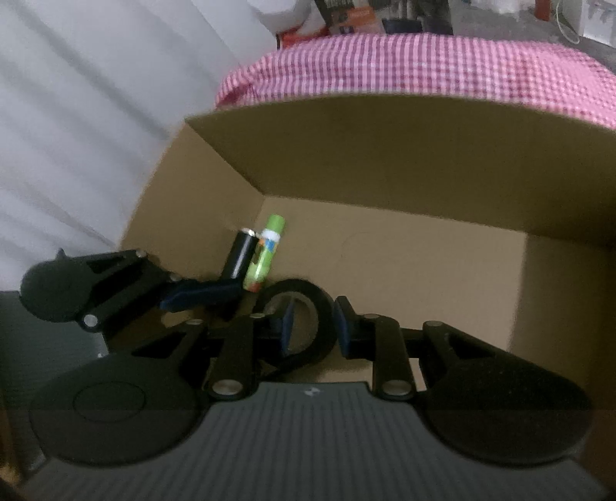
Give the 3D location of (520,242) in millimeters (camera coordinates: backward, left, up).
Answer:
(-161, -144, -1)

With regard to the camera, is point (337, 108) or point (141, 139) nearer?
point (337, 108)

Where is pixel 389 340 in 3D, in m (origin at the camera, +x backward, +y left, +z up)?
(-0.081, -0.024, -0.030)

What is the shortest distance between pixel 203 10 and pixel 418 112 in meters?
1.351

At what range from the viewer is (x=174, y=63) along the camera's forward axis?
0.938 meters

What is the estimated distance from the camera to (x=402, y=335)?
0.281ft

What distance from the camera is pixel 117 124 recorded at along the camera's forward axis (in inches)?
34.64

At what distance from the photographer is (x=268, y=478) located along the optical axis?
0.111ft

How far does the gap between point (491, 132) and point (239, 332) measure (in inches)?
5.31

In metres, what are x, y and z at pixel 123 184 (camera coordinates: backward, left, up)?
(-0.981, 0.771, 0.229)

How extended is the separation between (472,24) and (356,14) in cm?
56.1

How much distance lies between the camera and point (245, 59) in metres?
1.179

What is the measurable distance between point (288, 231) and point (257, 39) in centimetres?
123.1

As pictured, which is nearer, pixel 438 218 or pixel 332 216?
pixel 438 218

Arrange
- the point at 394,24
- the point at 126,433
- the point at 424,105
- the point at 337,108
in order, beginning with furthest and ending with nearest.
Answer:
the point at 394,24, the point at 337,108, the point at 424,105, the point at 126,433

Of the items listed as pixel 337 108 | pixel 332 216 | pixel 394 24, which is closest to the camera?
pixel 337 108

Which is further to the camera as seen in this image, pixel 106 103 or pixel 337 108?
pixel 106 103

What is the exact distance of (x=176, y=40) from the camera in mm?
894

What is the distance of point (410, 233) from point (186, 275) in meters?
0.168

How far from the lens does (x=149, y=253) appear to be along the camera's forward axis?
17.2cm

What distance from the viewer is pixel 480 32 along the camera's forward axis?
30.63 inches

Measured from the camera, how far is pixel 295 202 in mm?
249

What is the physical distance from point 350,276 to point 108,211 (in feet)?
3.641
